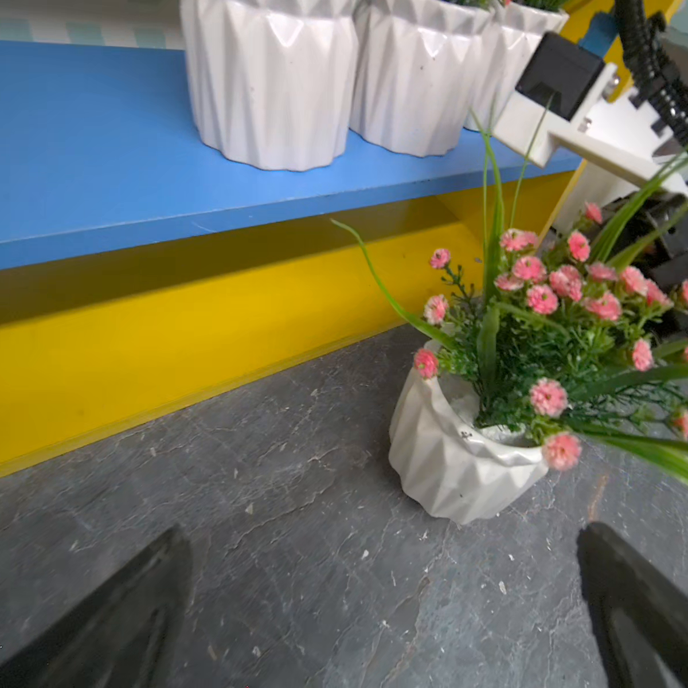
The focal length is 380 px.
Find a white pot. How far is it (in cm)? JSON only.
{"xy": [272, 53], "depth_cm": 17.6}
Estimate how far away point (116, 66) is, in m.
0.251
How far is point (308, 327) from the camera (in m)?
0.321
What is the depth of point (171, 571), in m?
0.089
